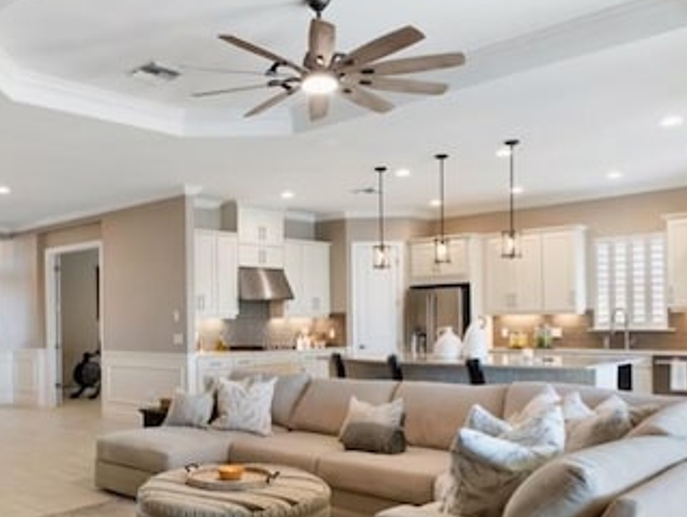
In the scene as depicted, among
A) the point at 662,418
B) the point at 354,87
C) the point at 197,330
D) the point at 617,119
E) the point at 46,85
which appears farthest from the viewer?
the point at 197,330

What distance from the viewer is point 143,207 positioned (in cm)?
868

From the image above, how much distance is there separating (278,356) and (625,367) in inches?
160

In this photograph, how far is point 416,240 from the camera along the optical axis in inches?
416

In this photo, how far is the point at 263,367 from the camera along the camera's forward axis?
8.84 m

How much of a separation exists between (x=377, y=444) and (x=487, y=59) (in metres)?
2.59

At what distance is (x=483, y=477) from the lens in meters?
2.68

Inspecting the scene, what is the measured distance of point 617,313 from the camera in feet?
30.5

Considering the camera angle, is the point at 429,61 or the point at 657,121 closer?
the point at 429,61

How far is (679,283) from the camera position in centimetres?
863

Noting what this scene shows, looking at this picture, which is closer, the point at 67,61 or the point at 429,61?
the point at 429,61

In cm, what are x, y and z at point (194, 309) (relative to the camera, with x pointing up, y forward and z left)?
(-61, 815, 179)

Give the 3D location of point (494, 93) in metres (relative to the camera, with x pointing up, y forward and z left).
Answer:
(1.11, 5.09, -1.00)

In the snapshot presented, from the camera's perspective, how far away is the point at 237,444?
498 centimetres

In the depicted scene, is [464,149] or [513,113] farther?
[464,149]

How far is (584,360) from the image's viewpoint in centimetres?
782

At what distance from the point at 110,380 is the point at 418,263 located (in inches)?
187

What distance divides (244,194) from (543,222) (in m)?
4.12

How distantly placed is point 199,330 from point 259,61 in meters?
4.67

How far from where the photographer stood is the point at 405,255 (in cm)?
1060

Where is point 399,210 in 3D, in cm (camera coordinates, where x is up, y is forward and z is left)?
(67, 1040, -76)

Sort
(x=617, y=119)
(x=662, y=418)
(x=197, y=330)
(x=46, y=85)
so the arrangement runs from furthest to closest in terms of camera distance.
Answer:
(x=197, y=330), (x=617, y=119), (x=46, y=85), (x=662, y=418)

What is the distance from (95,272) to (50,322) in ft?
7.30
